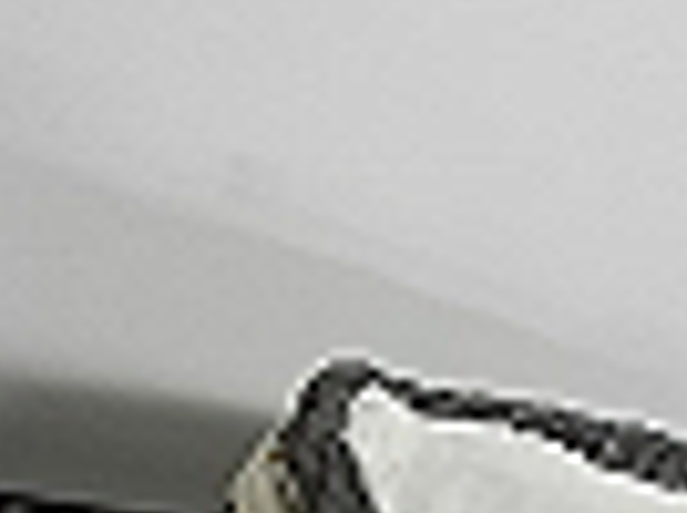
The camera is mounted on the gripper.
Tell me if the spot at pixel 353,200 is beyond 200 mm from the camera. yes
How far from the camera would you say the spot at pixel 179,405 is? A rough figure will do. Looks like 448 mm.
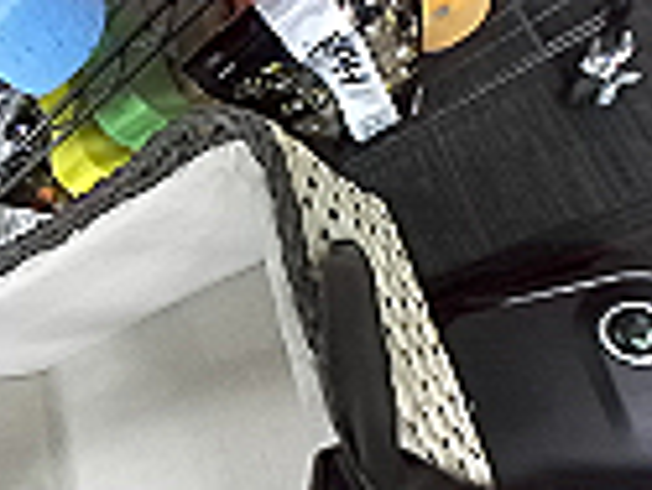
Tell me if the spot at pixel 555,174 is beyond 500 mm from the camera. yes
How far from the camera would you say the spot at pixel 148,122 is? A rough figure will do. Looks like 528 mm.
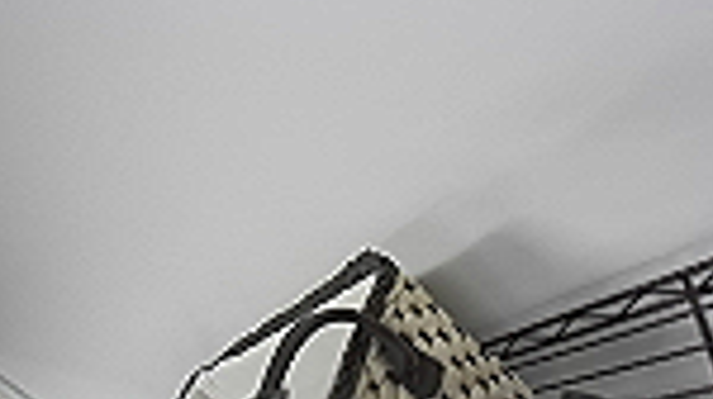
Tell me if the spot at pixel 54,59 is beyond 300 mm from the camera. yes
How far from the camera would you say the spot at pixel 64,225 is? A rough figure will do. Looks like 675 mm.
